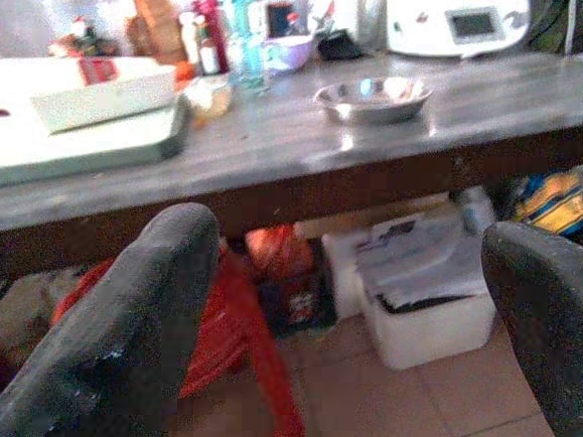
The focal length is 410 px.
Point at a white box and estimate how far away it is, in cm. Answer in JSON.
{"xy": [450, 328], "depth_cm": 100.1}
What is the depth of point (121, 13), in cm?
84.9
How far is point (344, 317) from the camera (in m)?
1.199
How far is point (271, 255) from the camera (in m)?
1.063
